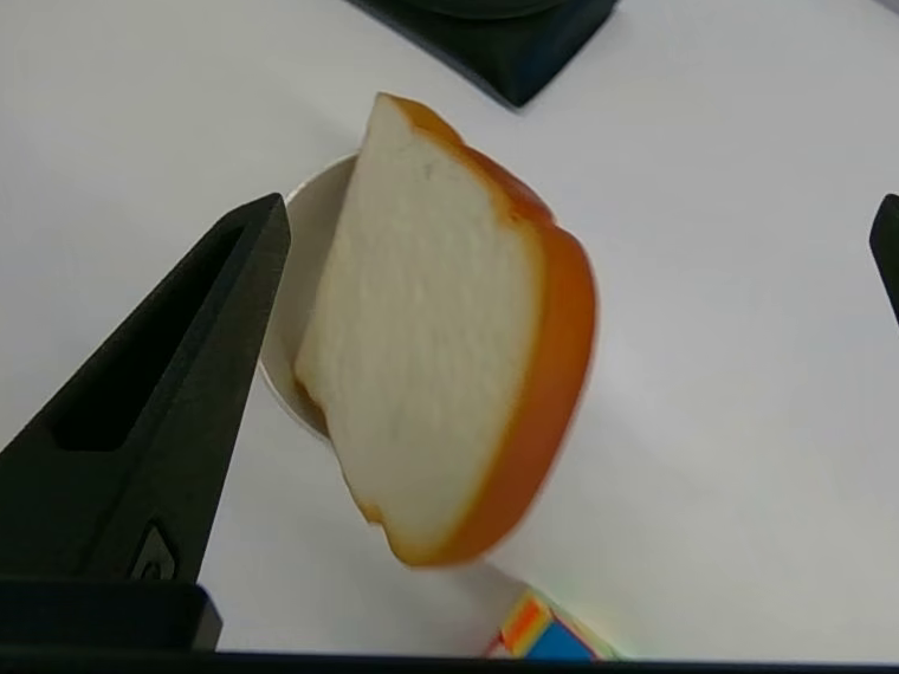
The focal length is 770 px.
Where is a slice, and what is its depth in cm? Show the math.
Position in the image: (450, 332)
Edges: (388, 537), (502, 168)
Span in the image = sqrt((502 - 388)**2 + (537 - 168)**2) = 386 px
True span ~ 10.3 cm
Distance from the camera = focal length * true span / span in the image = 770 * 10.3 / 386 = 20.5 cm
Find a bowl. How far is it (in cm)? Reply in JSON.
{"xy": [312, 205], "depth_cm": 28.4}
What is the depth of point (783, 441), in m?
0.332
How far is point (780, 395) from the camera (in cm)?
33.7
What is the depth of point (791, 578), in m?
0.316
